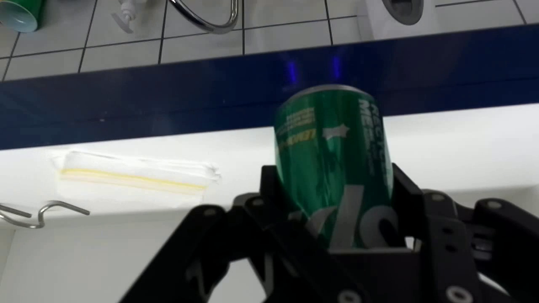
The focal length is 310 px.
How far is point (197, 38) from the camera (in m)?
0.743
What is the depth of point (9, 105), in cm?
28.1
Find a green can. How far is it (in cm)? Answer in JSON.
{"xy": [334, 162], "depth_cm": 13.1}
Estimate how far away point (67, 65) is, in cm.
75.7
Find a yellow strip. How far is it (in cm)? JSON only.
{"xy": [72, 171], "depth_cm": 30.4}
